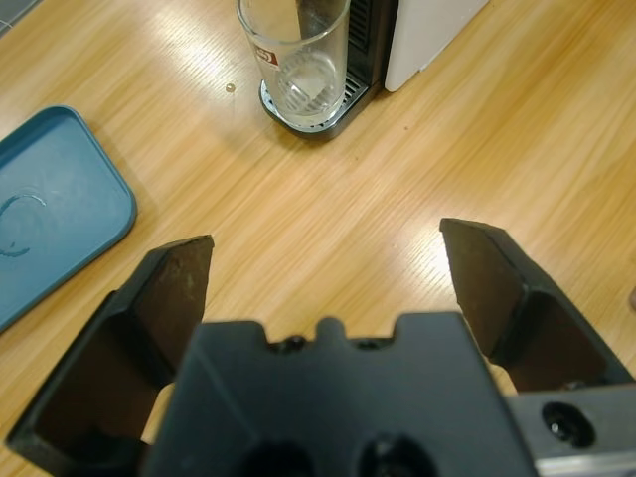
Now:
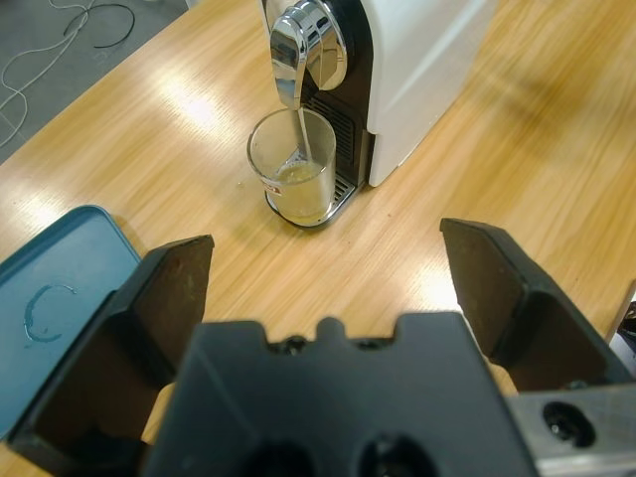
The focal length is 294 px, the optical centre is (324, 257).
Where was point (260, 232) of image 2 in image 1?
[254, 141]
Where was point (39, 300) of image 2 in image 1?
[6, 212]
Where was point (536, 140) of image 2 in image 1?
[582, 51]
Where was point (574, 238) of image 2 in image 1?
[619, 164]
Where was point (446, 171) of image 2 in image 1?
[477, 79]
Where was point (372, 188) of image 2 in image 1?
[388, 94]
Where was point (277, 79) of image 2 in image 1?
out of view
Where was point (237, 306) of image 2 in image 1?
[224, 225]
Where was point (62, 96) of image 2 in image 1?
hidden
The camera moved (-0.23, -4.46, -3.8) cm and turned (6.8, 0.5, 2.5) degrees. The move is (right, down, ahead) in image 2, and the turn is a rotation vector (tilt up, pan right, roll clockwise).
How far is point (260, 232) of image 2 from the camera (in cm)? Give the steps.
Match in image 1: (254, 141)
Lens distortion: small
With the camera's turn undone = (254, 141) rotated by (-6.8, -0.5, -2.5) degrees = (250, 183)
Shift in y = 183 - 232 = -49 px
Pixels from centre = 183 - 257 = -74 px
Depth = (focal length * move down - pixels from centre * move ahead) / shift = (294 * (-4.46) - (-74) * (-3.8)) / (-49) = (-1311.24 - 281.2) / (-49) = -1592.44 / (-49) = 32.5 cm
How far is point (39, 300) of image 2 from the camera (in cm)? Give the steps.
Match in image 1: (6, 212)
Lens distortion: too large to triangulate
Depth by eye ~ 31.9 cm
